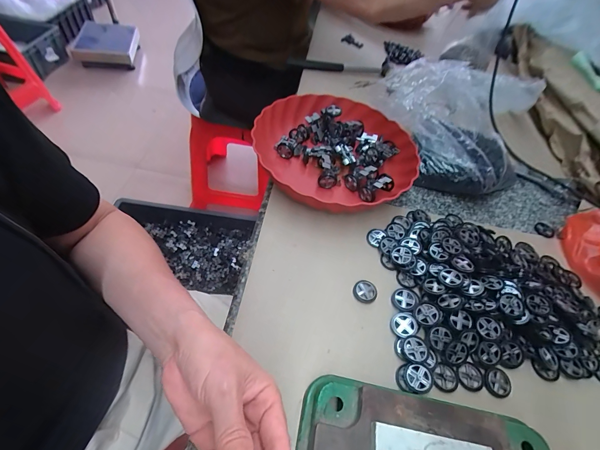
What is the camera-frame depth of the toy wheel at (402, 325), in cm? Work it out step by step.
Opposite edges: (390, 326), (418, 326)
Actual size parallel to the image plane ≈ 3.2 cm
Size in pixels = 418 − 390 = 28 px
Focal length ≈ 290 px
Depth = focal length × actual size ÷ size in pixels = 290 × 3.2 ÷ 28 = 33.1 cm
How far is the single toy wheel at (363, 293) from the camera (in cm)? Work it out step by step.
Opposite edges: (352, 292), (377, 292)
Actual size parallel to the image plane ≈ 2.9 cm
Size in pixels = 377 − 352 = 25 px
Depth = focal length × actual size ÷ size in pixels = 290 × 2.9 ÷ 25 = 33.6 cm
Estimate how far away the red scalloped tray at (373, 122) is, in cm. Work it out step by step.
Opposite edges: (253, 150), (417, 150)
Actual size parallel to the image plane ≈ 25.5 cm
Size in pixels = 417 − 253 = 164 px
Depth = focal length × actual size ÷ size in pixels = 290 × 25.5 ÷ 164 = 45.1 cm
